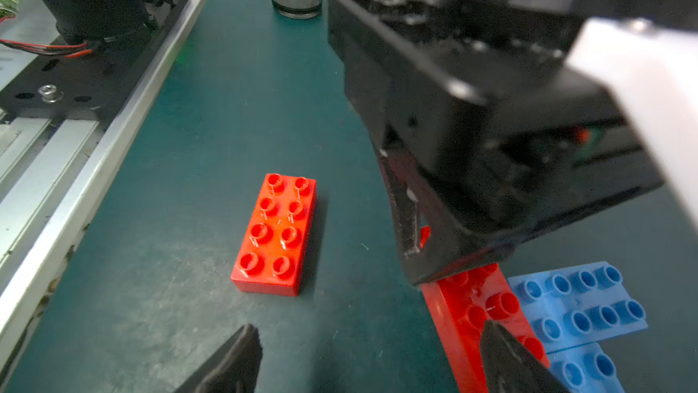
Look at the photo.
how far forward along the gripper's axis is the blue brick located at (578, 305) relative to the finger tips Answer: Roughly 3.9 cm.
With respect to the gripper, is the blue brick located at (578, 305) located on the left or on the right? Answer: Easy: right.
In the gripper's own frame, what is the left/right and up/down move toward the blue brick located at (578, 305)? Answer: Shift 11.3 cm to the right and 2.5 cm down.
